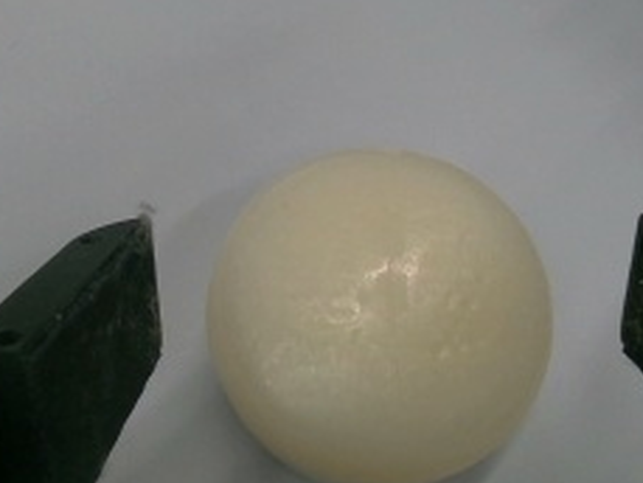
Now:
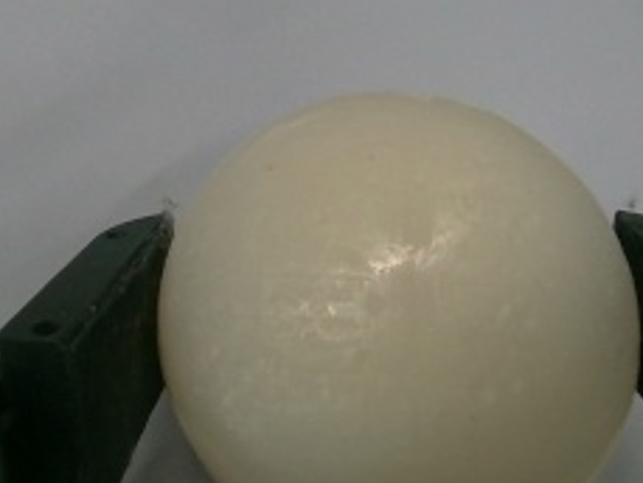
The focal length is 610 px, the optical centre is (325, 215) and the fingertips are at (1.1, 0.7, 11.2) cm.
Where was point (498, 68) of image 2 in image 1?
[457, 126]
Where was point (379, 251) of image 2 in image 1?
[366, 261]
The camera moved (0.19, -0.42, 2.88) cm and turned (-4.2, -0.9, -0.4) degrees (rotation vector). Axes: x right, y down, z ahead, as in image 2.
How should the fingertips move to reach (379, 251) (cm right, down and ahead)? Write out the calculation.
Same point in image 1: (366, 261)
Lens distortion: small
With the camera's turn undone = (366, 261) rotated by (4.2, 0.9, 0.4) degrees = (375, 217)
Parallax in y = 217 - 251 = -34 px
Pixels from centre = 217 - 215 = 2 px
Depth = (focal length * move down - pixels from centre * move ahead) / parallax = (610 * (-0.42) - 2 * 2.88) / (-34) = (-256.2 - 5.76) / (-34) = -261.96 / (-34) = 7.7 cm
Right of the camera = (x - centre x) * depth / focal length = (379 - 325) * 7.7 / 610 = 0.7 cm
Down from the camera = (y - centre y) * depth / focal length = (251 - 215) * 7.7 / 610 = 0.5 cm
Offset = (right, down, depth) - fingertips = (0.7, 0.5, 7.7) - (1.1, 0.7, 11.2) = (-0.4, -0.2, -3.5) cm
Between the fingers? maybe
